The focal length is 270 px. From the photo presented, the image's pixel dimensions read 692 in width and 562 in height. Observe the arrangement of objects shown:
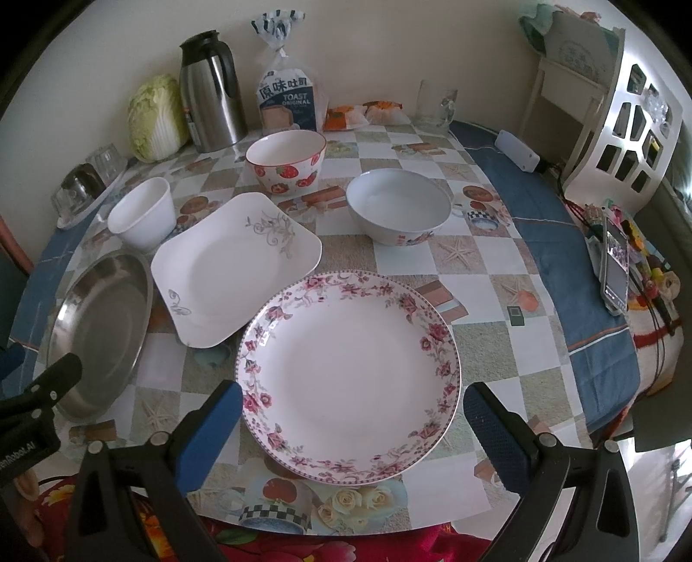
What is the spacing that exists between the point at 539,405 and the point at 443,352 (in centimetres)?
13.1

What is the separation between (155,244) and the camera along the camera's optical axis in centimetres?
29.7

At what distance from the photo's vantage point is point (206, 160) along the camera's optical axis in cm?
41.8

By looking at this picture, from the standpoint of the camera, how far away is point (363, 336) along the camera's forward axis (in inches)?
9.36

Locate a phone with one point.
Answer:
(614, 264)

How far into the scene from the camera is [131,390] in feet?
0.662

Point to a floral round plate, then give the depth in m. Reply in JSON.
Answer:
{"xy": [348, 381], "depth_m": 0.218}

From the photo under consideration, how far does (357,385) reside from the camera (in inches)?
8.51

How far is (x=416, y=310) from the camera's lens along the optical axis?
235 mm

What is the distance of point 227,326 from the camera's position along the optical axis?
223 millimetres

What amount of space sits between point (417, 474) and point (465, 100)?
2.447ft

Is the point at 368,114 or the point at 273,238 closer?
the point at 273,238

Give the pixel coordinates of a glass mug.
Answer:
[435, 106]

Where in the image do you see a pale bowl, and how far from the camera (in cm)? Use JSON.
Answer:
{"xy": [398, 212], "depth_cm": 29.8}

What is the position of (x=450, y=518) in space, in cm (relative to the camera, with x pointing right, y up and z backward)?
(8.3, -17.8, -15.5)

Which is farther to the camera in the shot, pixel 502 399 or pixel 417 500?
pixel 502 399

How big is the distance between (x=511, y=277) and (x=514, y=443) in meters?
0.276

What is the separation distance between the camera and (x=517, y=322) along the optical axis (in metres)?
0.252

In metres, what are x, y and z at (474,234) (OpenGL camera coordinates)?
(0.163, 0.092, -0.315)

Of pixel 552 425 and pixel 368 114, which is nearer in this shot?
pixel 552 425

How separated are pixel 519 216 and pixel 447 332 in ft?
0.911
